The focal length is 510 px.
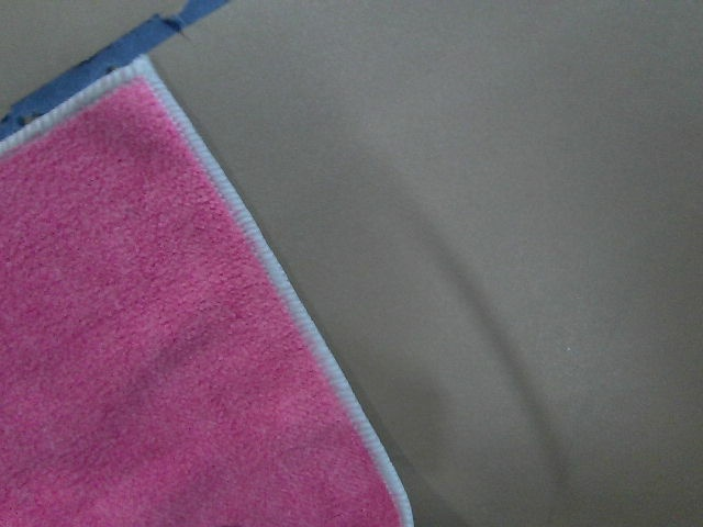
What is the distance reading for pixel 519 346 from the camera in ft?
0.646

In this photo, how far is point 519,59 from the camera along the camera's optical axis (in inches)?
7.63

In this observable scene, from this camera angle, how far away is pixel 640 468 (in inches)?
7.83

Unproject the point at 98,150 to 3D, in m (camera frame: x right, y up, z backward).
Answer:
(-0.096, 0.042, -0.191)

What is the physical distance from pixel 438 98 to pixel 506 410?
4.85 inches

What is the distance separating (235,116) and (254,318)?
77 millimetres

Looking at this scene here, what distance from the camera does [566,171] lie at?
0.195 m

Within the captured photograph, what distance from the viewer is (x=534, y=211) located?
0.196 metres

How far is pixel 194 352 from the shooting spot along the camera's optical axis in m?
0.193

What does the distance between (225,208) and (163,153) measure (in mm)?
31

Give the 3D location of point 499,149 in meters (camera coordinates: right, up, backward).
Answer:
(0.056, 0.043, -0.195)

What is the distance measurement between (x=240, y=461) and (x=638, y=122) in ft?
0.660

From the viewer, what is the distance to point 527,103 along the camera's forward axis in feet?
0.637

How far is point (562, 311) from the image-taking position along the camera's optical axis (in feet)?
0.646

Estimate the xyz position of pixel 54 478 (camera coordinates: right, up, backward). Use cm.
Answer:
(-11.3, -8.2, -19.2)

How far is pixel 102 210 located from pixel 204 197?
1.53 inches

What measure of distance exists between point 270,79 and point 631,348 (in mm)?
173

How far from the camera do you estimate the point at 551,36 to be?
7.62 inches
